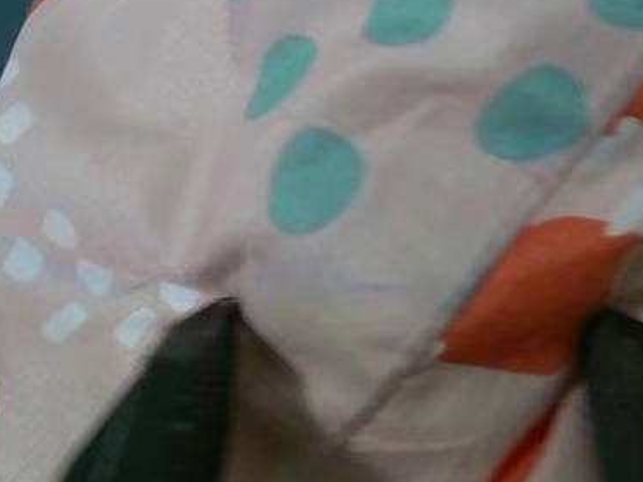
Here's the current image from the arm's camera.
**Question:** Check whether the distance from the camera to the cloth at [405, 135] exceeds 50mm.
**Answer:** yes

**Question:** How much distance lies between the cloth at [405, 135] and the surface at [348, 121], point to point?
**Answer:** 8mm

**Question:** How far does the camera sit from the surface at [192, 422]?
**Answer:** 83mm

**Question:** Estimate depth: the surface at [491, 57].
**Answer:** 86mm

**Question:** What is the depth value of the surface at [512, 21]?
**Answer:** 85mm

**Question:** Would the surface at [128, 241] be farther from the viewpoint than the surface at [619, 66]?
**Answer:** yes

